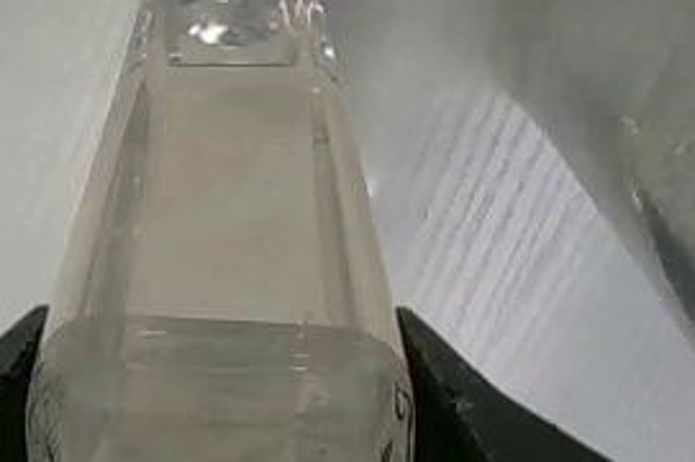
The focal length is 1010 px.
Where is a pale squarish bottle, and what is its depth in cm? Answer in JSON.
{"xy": [224, 204], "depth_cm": 13.5}
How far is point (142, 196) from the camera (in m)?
0.14
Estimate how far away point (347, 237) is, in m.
0.13
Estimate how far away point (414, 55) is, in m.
0.28
